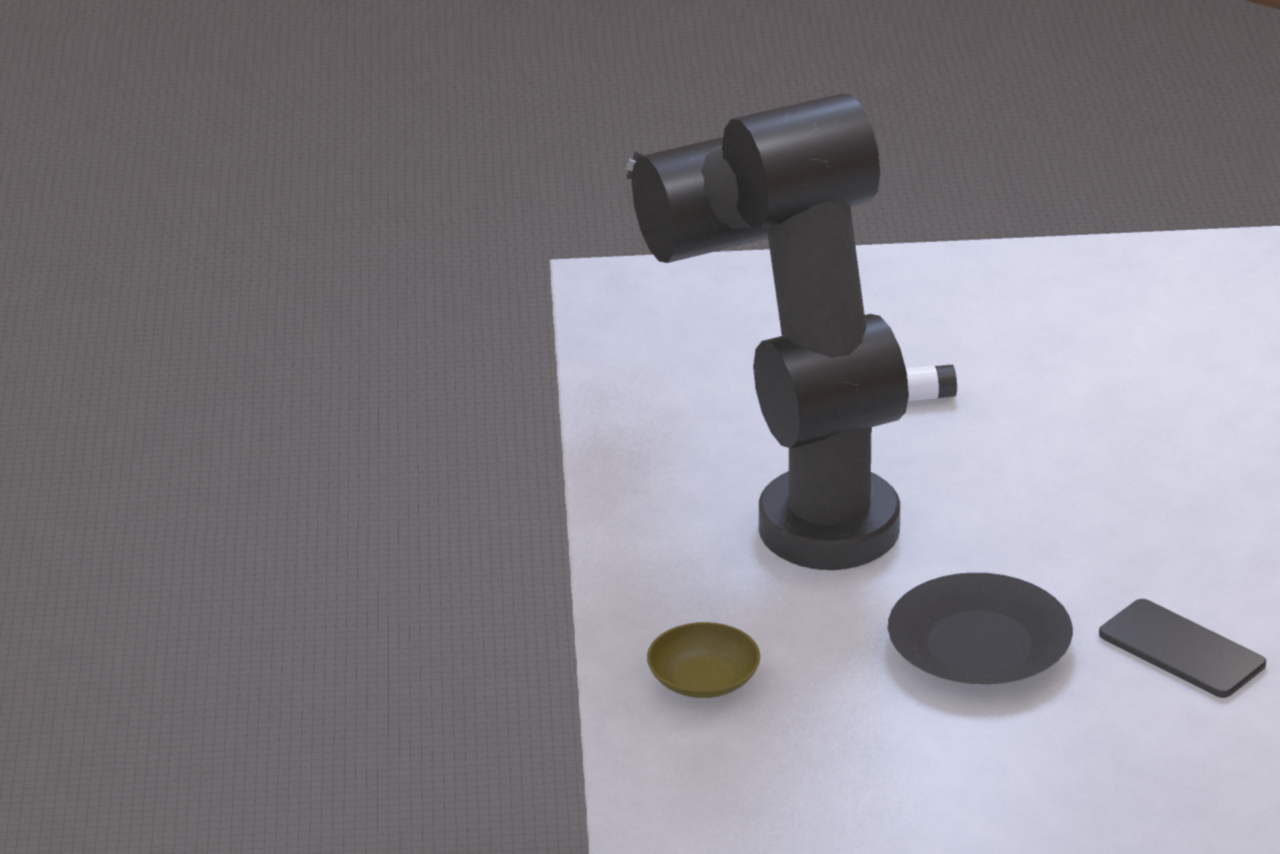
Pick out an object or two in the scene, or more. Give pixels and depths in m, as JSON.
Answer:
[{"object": "phone", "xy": [1182, 648], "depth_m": 3.539}, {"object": "bowl", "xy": [703, 659], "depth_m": 3.547}]

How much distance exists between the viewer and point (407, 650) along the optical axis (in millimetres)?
4654

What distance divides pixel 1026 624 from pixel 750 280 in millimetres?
662

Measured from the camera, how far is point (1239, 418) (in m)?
3.861

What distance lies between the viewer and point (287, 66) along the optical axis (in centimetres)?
586.3

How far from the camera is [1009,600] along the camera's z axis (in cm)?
360.1

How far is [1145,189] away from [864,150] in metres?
2.057

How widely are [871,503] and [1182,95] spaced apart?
219.6 centimetres

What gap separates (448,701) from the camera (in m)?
4.570

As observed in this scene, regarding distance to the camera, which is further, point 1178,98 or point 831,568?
point 1178,98

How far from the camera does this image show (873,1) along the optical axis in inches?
236.09

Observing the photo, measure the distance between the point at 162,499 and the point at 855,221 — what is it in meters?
1.124

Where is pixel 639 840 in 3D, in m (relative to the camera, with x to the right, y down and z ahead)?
(0.000, 0.359, 3.344)

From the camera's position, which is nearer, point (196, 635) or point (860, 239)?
point (196, 635)

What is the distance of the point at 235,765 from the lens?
4.480 m

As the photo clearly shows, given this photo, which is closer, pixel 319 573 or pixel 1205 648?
pixel 1205 648

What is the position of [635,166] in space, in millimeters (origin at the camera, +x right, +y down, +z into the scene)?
(-4, -247, 3649)

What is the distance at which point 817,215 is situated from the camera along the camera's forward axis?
353.2cm
